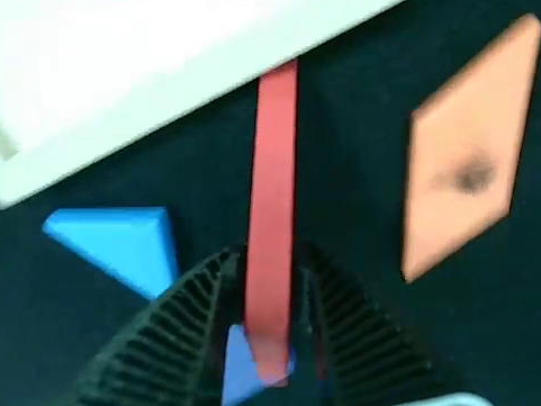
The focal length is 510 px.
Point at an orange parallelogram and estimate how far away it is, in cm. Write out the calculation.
Position in the image: (469, 160)
Edge pixels: (409, 137), (519, 157)
Apparent span = sqrt((519 - 409)**2 + (157 - 137)**2) = 112 px
True span ~ 3.3 cm
Depth = focal length * true span / apparent span = 510 * 3.3 / 112 = 15.0 cm
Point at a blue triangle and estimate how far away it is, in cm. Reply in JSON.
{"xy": [118, 244], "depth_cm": 15.6}
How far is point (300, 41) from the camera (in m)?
0.129
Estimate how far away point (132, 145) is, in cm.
14.9
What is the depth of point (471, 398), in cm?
7.9
